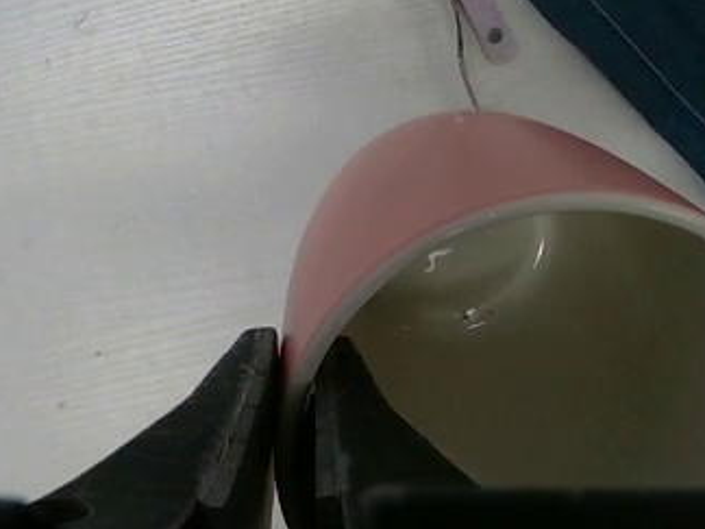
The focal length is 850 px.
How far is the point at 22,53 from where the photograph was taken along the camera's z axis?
33.2 centimetres

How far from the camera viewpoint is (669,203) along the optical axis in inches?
4.51

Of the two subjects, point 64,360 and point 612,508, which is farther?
point 64,360

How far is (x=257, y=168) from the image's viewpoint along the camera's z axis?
1.141ft

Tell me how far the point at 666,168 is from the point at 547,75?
0.211 feet

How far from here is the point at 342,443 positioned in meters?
0.089

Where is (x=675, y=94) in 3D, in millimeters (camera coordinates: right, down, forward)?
(129, -68, 341)

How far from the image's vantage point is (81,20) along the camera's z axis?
0.330 metres

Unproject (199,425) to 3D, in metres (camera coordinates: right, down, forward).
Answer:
(-0.018, 0.019, 0.098)

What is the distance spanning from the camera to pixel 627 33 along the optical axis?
0.333 metres

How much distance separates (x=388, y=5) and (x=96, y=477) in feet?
0.920

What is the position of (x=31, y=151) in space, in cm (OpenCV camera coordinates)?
(-13.1, -4.6, 34.3)

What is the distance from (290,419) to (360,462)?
3.6cm

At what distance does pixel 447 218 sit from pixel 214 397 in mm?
39

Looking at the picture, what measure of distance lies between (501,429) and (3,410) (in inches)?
10.38

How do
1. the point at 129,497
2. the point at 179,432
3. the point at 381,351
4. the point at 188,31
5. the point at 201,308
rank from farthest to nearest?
1. the point at 201,308
2. the point at 188,31
3. the point at 381,351
4. the point at 179,432
5. the point at 129,497

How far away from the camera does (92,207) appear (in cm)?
35.0

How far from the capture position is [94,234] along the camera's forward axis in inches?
13.89

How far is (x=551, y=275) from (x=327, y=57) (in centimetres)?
16.2

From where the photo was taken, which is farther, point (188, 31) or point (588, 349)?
point (188, 31)

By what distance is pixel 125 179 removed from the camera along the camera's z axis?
34.7 cm

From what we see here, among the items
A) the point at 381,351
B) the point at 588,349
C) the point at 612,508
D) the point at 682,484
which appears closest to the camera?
the point at 612,508

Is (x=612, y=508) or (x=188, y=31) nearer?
(x=612, y=508)
